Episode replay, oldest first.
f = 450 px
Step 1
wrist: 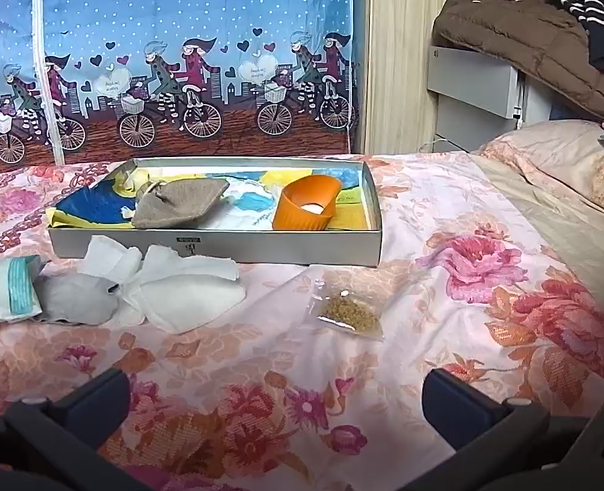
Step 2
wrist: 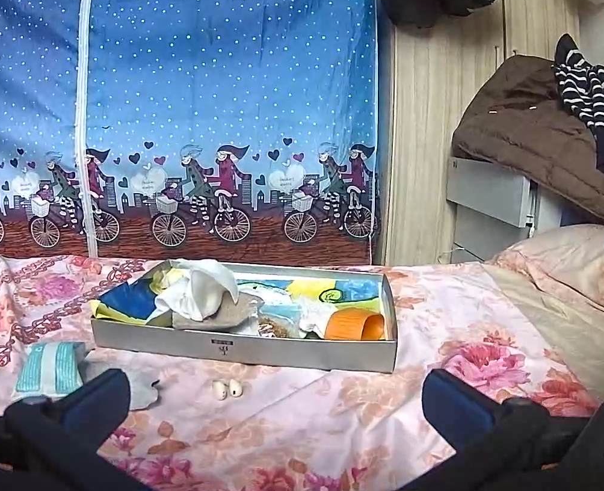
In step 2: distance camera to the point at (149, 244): 127.0 cm
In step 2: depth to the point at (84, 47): 112.7 cm
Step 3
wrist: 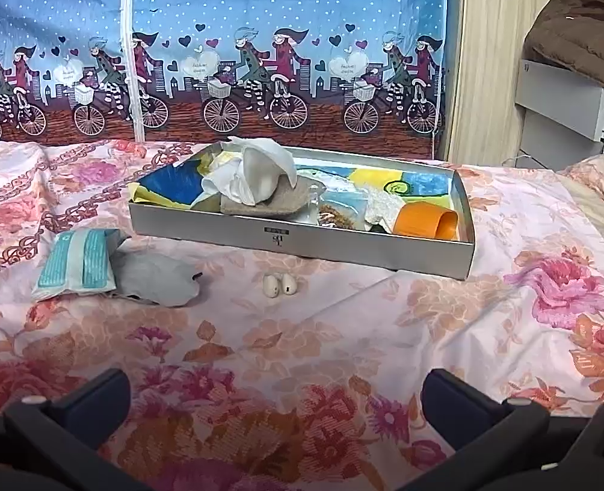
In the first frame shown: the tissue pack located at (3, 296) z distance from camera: 33.7 cm
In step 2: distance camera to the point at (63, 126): 116.1 cm
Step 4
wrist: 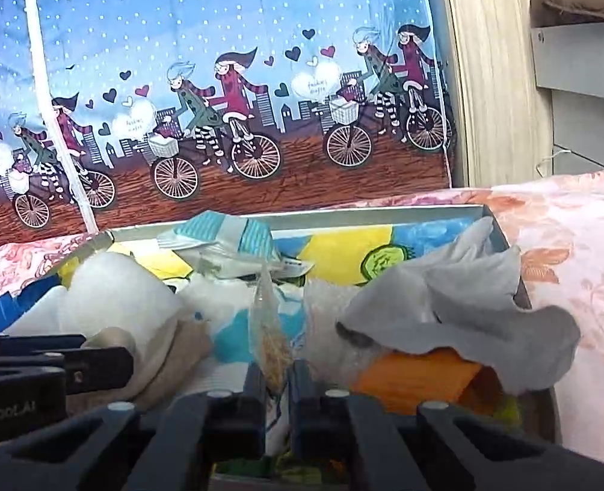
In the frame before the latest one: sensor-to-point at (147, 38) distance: 108.6 cm
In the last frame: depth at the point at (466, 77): 92.0 cm
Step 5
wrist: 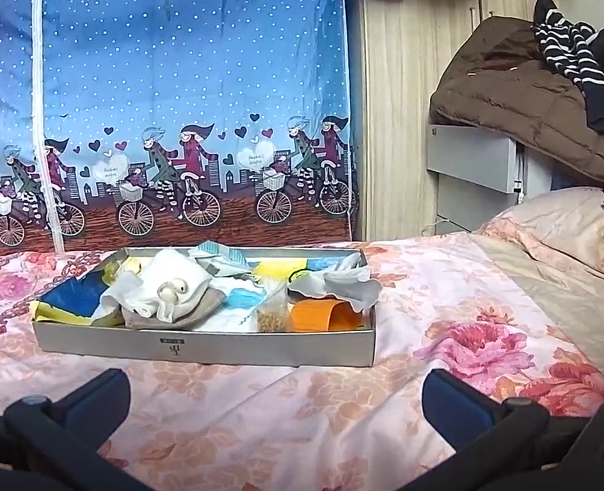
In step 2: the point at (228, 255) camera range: 131.5 cm
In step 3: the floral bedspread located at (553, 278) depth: 41.4 cm
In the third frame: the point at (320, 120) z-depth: 121.8 cm
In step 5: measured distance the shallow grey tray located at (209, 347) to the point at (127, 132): 91.7 cm
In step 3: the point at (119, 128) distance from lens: 120.0 cm
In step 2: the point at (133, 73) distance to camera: 116.3 cm
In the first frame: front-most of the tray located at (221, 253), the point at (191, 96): the tray located at (221, 253)
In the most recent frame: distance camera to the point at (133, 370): 38.7 cm
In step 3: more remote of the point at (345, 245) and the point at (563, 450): the point at (345, 245)
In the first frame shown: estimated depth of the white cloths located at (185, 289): 36.6 cm
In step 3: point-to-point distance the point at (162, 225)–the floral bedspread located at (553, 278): 41.2 cm
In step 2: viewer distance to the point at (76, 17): 110.5 cm
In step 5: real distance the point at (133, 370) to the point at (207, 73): 95.6 cm
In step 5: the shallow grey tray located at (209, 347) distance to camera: 40.2 cm
